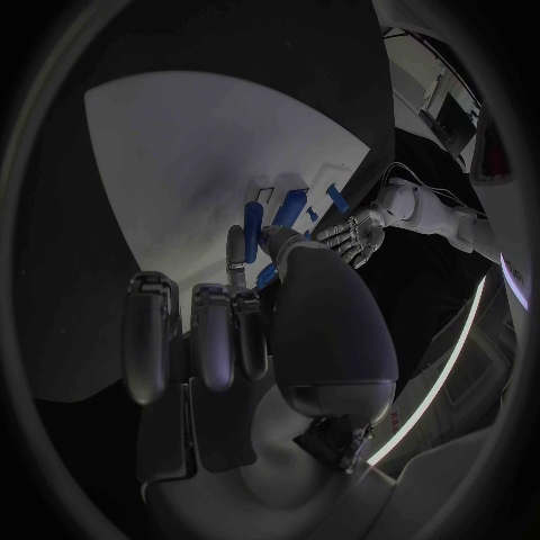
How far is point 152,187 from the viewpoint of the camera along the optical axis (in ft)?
0.235

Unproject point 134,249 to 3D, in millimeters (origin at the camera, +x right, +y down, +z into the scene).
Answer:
(-100, -12, 89)

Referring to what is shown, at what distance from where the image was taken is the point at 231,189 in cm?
11.9

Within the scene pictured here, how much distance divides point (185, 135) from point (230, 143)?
32mm

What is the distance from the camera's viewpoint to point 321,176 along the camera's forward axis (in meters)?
0.198

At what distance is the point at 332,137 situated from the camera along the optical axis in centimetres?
14.4

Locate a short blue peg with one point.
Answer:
[253, 215]

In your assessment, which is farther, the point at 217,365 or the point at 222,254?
the point at 222,254

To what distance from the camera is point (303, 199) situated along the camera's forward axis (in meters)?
0.159

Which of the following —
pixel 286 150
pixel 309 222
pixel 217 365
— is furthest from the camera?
pixel 309 222

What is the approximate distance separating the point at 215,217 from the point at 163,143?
2.94 inches

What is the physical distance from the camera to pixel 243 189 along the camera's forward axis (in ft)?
0.423

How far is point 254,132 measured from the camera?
9.1 centimetres

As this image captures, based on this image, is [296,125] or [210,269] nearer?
[296,125]

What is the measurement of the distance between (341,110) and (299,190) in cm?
8.9

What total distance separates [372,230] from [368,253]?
6.1 cm

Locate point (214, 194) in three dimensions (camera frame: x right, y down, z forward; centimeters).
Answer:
(-4.1, -4.8, 11.1)

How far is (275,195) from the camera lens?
0.158 m
